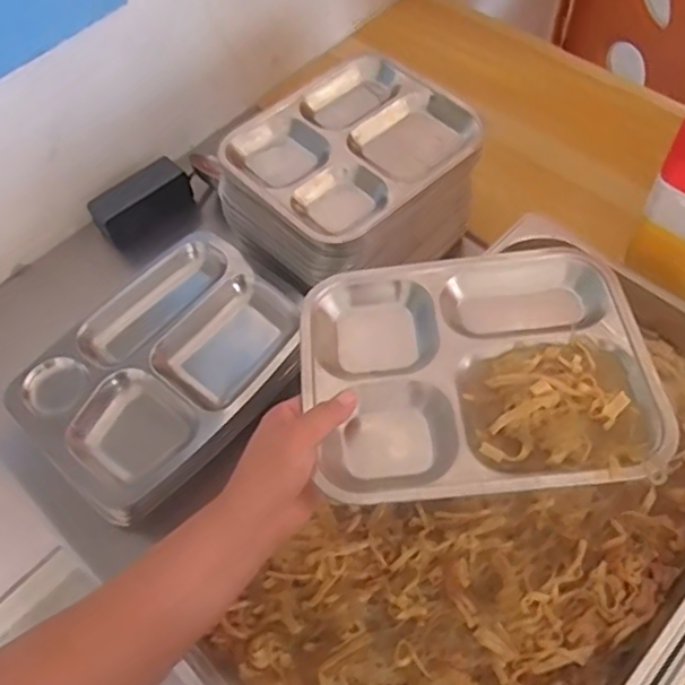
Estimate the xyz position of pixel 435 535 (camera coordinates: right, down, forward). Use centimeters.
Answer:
(7.8, 16.2, 56.3)

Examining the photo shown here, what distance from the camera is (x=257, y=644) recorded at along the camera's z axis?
0.534 meters

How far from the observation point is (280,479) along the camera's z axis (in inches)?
17.30

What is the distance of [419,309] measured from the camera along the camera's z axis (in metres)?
0.536

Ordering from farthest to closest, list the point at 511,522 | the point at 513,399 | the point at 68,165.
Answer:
1. the point at 68,165
2. the point at 511,522
3. the point at 513,399

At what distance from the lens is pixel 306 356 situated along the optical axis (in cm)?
51.7

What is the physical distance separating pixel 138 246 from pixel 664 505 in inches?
28.38

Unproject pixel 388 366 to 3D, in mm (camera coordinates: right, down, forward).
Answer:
(36, 19, 522)

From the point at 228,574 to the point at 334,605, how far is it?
143 millimetres

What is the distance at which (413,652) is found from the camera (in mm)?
515

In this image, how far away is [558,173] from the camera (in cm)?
89.8

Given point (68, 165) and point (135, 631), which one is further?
point (68, 165)

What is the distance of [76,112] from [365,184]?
1.316ft

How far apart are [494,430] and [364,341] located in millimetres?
130

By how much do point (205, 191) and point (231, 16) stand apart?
0.797 ft

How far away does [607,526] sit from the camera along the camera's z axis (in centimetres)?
57.1

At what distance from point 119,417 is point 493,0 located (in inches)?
47.40

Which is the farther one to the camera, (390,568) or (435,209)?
(435,209)

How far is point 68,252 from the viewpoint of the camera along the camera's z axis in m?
0.920

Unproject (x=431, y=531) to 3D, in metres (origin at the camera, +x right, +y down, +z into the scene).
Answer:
(0.075, 0.159, 0.566)

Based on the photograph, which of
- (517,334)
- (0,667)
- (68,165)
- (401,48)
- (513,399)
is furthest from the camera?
(401,48)

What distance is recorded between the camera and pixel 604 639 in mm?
522

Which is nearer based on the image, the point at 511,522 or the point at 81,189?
the point at 511,522
